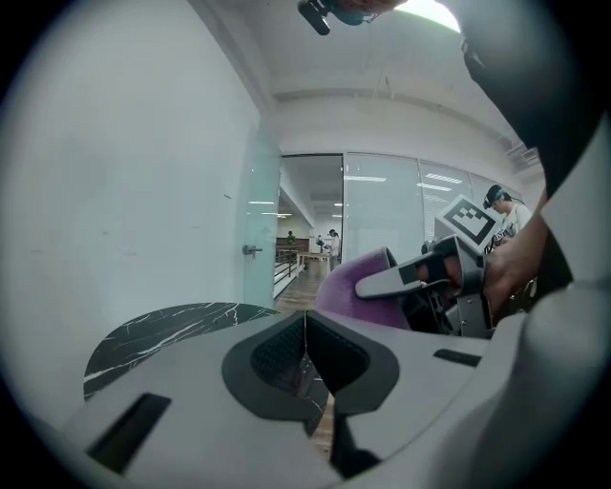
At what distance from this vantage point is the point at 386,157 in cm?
189.7

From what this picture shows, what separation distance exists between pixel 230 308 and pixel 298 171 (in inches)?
87.99

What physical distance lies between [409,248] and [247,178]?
2254mm

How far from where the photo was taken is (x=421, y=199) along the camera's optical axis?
1.846 meters

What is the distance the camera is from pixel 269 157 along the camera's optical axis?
169.7 centimetres

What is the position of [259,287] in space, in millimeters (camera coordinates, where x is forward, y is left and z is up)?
(1375, 465, -458)

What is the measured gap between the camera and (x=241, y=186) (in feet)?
3.827

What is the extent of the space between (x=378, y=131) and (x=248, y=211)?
237.5cm

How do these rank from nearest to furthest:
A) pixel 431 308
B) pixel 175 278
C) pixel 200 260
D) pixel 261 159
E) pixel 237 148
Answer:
pixel 431 308 < pixel 175 278 < pixel 200 260 < pixel 237 148 < pixel 261 159

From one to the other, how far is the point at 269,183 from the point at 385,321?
1910 mm

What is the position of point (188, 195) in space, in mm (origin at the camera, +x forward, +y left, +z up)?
(658, 656, 265)

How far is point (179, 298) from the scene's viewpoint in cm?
59.3

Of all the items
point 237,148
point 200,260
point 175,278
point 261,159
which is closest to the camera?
point 175,278

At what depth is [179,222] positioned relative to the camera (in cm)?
61.3

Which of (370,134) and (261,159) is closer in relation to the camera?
(261,159)

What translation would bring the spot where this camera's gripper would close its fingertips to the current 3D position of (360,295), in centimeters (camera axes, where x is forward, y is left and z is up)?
(5.3, -5.9, -1.1)

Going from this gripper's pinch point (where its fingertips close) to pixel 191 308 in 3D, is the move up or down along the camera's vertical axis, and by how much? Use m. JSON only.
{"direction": "down", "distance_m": 0.283}

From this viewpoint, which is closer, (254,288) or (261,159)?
(254,288)

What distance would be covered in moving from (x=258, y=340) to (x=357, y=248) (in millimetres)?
1960

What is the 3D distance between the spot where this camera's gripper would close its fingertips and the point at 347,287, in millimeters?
81

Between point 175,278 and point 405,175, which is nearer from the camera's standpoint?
point 175,278

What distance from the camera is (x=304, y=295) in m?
2.879

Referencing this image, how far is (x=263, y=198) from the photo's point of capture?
1.590 m

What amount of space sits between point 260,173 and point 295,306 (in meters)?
2.104

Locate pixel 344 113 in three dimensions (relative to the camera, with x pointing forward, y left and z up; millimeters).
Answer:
(1877, -644, 2156)

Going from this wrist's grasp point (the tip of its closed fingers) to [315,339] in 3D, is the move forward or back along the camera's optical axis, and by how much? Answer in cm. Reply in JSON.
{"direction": "back", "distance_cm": 2.0}

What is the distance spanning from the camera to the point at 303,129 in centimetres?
191.3
